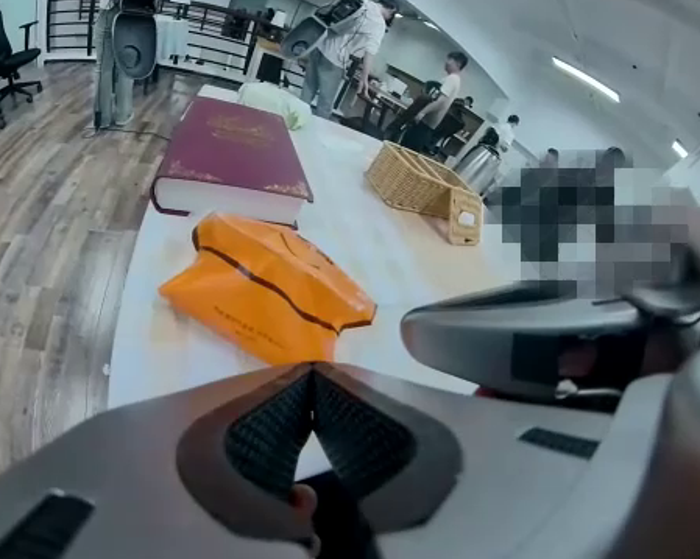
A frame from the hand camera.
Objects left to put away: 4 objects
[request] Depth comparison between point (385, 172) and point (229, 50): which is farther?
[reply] point (229, 50)
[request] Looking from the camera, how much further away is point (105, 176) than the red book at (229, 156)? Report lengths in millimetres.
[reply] about 587 millimetres
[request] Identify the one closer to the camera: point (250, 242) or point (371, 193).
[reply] point (250, 242)
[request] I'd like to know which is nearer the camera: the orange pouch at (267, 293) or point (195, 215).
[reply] the orange pouch at (267, 293)
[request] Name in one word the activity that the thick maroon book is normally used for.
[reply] Reading
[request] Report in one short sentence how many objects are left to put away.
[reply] There are 4 objects left to put away.
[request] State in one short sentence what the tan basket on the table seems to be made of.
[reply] It seems to be made of woven wicker.
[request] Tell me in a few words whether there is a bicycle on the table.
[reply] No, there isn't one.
